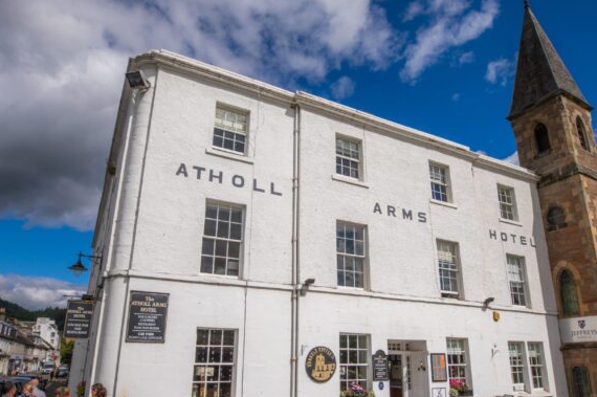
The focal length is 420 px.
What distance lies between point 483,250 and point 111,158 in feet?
51.4

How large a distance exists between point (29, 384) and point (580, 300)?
19.8 metres

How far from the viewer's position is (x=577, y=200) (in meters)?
18.3

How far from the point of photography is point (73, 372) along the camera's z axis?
17341 millimetres

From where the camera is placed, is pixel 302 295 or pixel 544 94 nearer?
pixel 302 295

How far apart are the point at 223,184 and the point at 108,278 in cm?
401

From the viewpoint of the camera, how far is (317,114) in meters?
15.3

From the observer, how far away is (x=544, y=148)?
20.8 m

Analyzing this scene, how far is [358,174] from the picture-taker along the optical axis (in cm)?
1556

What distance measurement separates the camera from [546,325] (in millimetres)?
16983

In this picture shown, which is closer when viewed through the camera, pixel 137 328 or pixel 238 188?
pixel 137 328

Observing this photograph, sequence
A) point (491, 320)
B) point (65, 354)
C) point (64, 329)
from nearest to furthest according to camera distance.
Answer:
1. point (64, 329)
2. point (491, 320)
3. point (65, 354)

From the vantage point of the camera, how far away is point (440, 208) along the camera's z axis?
53.8 feet

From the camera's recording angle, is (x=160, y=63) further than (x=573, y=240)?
No

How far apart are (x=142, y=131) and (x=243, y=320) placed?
609 cm

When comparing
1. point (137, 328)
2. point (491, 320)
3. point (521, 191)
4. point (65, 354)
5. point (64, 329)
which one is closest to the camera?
point (137, 328)

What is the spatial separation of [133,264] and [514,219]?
16.2m

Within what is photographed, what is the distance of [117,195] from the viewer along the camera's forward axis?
12367 millimetres

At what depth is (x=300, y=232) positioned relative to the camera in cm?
1333

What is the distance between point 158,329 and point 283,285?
3.61m

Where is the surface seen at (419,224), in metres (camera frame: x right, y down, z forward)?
(4.65, 1.01, 15.62)

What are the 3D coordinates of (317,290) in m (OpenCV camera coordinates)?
(0.62, 2.87, 12.79)

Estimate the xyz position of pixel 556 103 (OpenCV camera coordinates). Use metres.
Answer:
(13.08, -4.82, 20.39)
